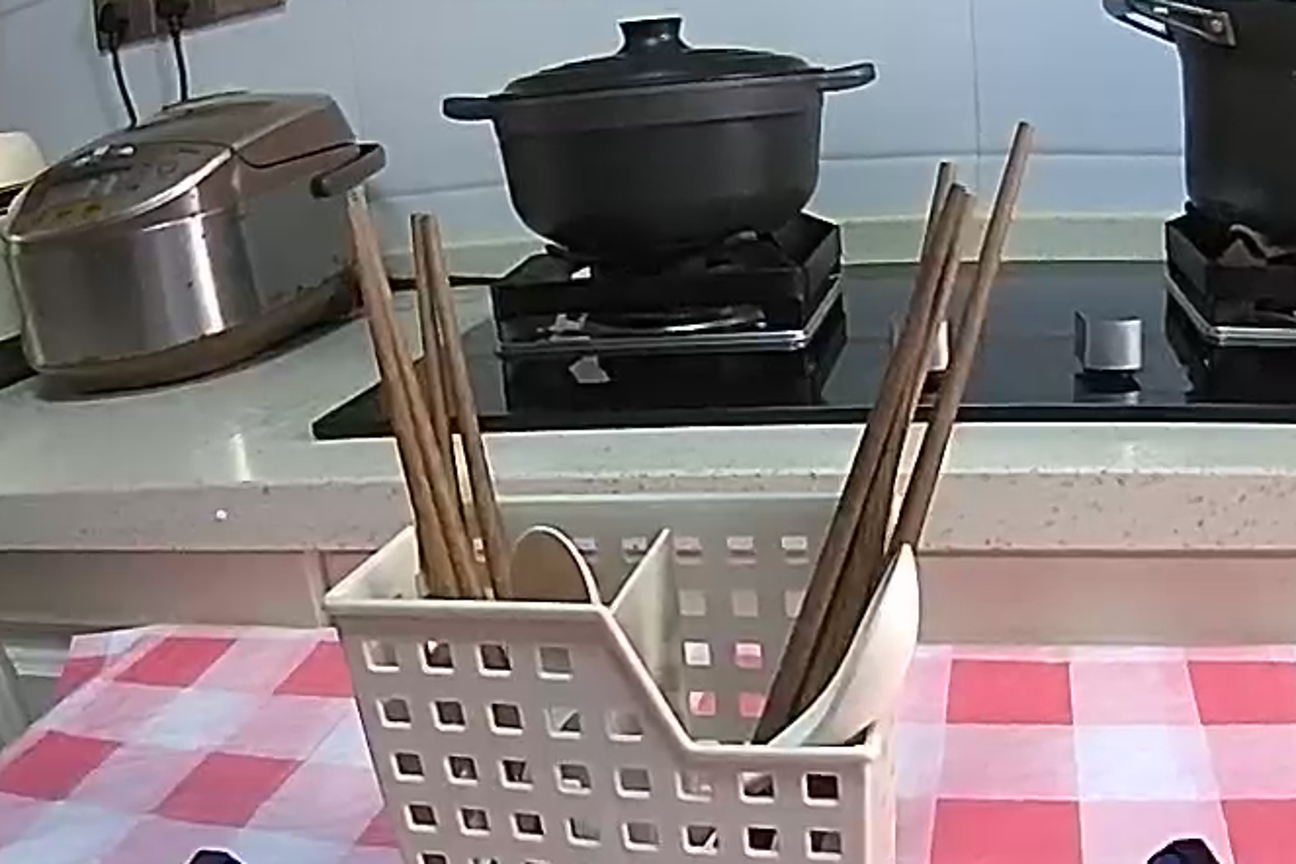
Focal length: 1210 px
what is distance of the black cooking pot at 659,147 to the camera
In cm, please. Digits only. 73.4
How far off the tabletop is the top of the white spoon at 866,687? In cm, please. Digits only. 13.5
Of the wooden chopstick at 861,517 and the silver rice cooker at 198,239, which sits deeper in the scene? silver rice cooker
